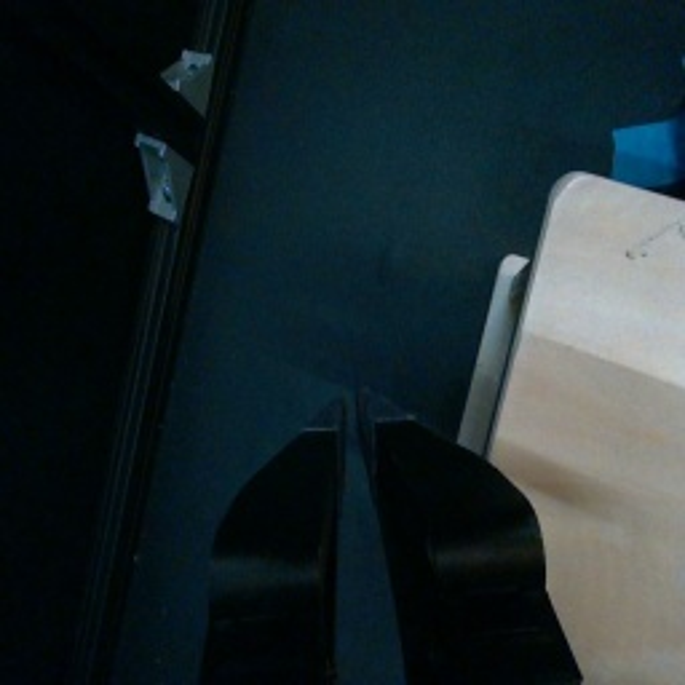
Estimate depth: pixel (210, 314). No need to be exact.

I'd estimate 29 cm.

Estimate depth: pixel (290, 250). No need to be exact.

I'd estimate 28 cm.

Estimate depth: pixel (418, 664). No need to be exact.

I'd estimate 10 cm.

